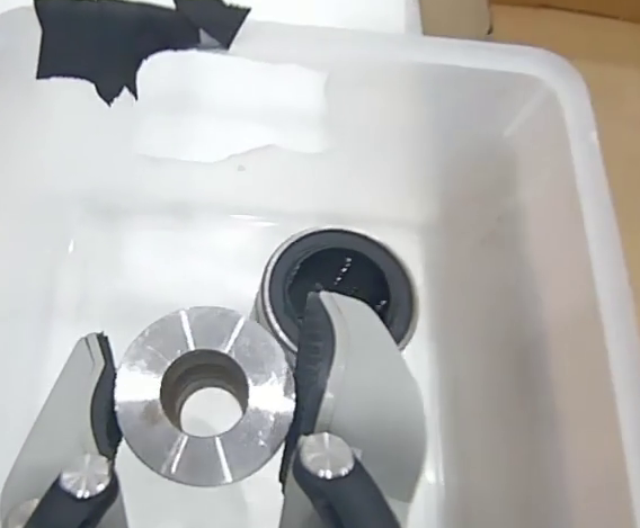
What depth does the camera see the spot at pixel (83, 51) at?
~6.9 in
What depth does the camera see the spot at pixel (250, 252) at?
~10.0 in
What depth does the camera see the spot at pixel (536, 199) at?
~7.8 in
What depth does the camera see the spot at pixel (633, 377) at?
~6.0 in
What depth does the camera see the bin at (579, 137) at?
~7.4 in
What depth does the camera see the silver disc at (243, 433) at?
~4.1 in
